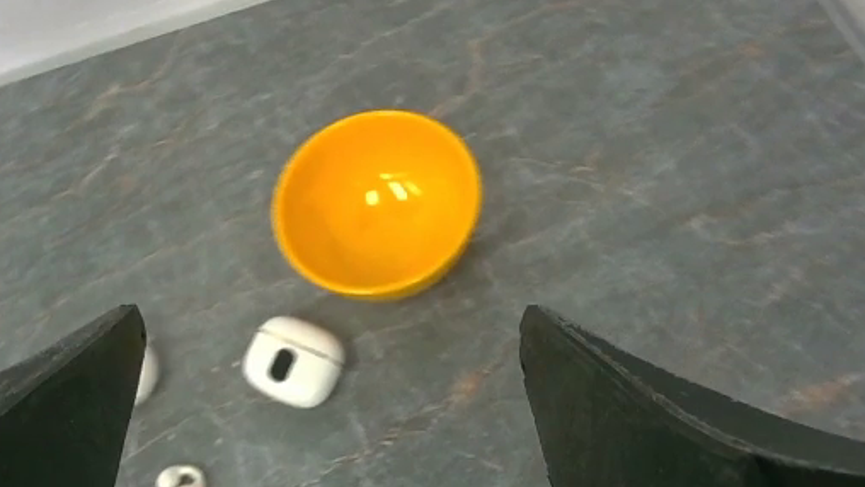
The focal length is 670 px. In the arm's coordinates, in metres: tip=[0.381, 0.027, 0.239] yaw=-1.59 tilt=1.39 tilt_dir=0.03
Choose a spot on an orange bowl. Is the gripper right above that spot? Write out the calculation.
Orange bowl: pixel (378, 198)
Where the gripper would land: (449, 479)
Error right in the picture ≈ -0.025 m
Error up in the picture ≈ 0.156 m
Picture right, in the arm's axes = (cos(yaw), sin(yaw)) = (cos(-1.59), sin(-1.59)) = (-0.019, -1.000)
Picture up, in the arm's axes = (-sin(yaw), cos(yaw)) = (1.000, -0.019)
Move = error right × picture right + error up × picture up = -0.025 × (-0.019, -1.000) + 0.156 × (1.000, -0.019) = (0.156, 0.022) m
New position = tip + move = (0.381, 0.027) + (0.156, 0.022) = (0.537, 0.049) m
Length of the move = √(0.156² + 0.022²) = 0.158 m
Lined up (within 0.02 m)? 0.158 ≥ 0.02, so no
